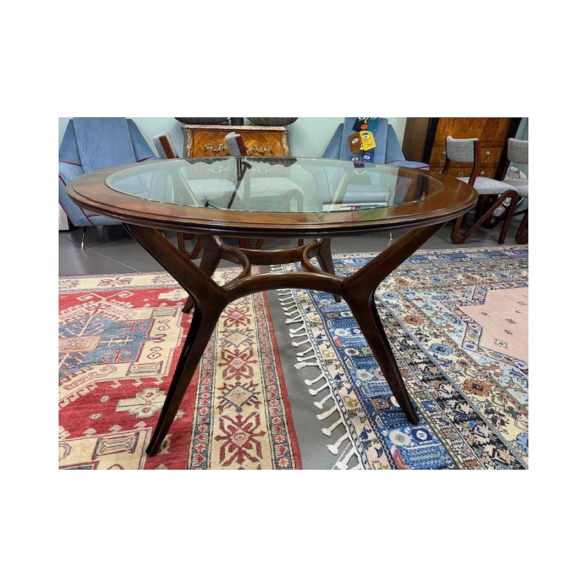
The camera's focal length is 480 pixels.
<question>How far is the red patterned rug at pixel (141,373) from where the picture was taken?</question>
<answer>1.80 m.</answer>
